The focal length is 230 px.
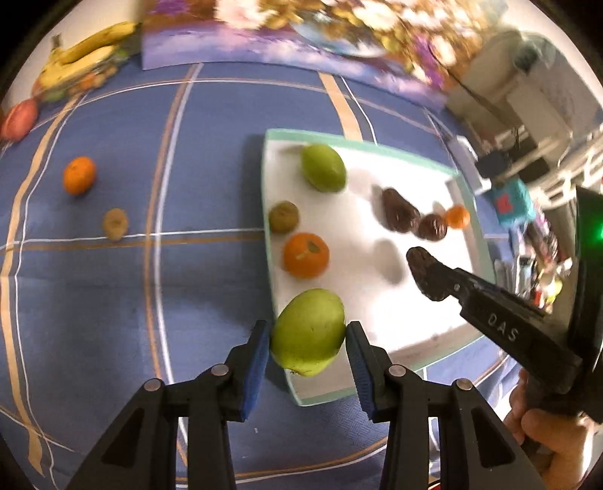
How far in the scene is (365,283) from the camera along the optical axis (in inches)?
8.18

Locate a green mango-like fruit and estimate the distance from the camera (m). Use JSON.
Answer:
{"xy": [307, 320], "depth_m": 0.108}

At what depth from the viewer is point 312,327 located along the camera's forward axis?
4.20 inches

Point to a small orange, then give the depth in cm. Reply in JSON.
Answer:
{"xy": [457, 218], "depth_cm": 24.5}

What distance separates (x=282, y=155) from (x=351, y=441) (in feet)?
0.930

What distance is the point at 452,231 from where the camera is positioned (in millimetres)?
271

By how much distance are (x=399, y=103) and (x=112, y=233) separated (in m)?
0.477

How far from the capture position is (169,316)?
153 mm

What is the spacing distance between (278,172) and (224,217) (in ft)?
0.227

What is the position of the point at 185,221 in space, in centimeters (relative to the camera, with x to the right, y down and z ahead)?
(-10.0, -3.6, 17.4)

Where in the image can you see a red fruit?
(19, 119)

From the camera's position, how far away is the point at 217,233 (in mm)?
180

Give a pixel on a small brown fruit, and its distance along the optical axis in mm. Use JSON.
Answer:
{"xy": [115, 224], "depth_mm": 139}

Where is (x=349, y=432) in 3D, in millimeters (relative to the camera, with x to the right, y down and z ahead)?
(40, 151, 166)

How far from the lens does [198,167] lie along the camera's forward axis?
0.187 metres

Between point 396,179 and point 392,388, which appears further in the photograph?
point 396,179

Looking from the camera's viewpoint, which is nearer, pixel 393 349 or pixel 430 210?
pixel 393 349

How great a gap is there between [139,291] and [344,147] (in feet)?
0.779

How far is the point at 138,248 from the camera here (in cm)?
15.6

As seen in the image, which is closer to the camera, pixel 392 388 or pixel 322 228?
pixel 392 388

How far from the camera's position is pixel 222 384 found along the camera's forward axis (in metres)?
0.069
